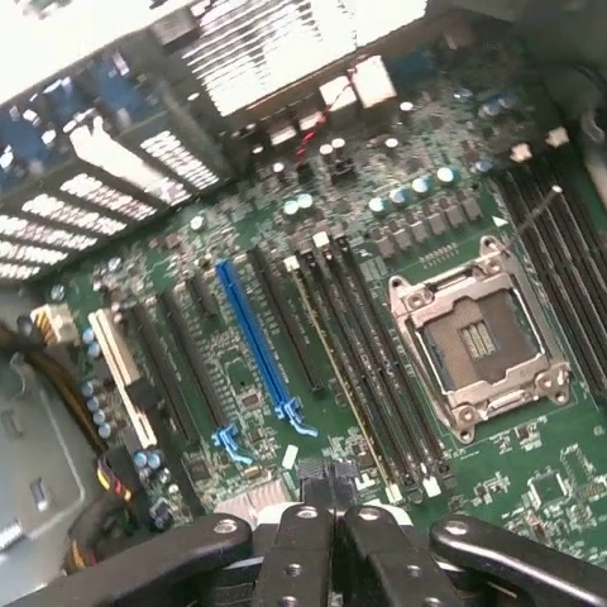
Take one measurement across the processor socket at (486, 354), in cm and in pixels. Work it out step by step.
True size ≈ 8.3 cm
Endpoints: (449, 271), (511, 409)
Apparent size = √((511 - 449)² + (409 - 271)²) = 151 px
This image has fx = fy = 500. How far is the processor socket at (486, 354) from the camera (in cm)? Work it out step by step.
Distance from the camera = focal length × true size / apparent size = 500 × 8.3 / 151 = 27.5 cm
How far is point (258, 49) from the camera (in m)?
0.215
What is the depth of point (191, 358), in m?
0.296
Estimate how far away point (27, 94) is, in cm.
15.8
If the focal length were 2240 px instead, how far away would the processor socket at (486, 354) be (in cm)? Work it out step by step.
Distance from the camera = focal length × true size / apparent size = 2240 × 8.3 / 151 = 123.1 cm
